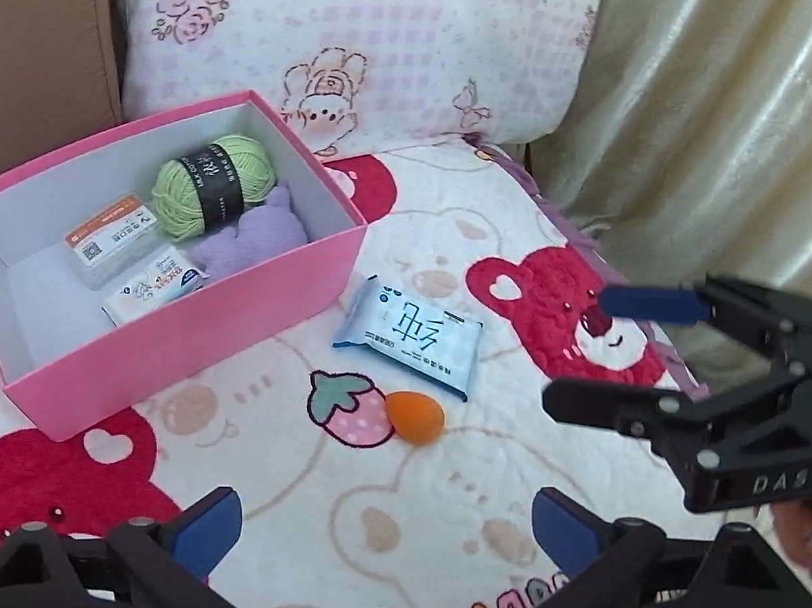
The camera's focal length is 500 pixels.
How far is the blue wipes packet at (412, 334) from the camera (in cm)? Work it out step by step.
Physical span ≈ 12.4 cm
Opposite edges: (350, 308), (476, 362)
Span in pixels = √((476 - 350)² + (362 - 308)²) = 137 px
Depth = focal length × physical span / span in pixels = 500 × 12.4 / 137 = 45.3 cm
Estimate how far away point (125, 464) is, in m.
0.34
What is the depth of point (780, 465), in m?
0.10
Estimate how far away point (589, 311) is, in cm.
51.9
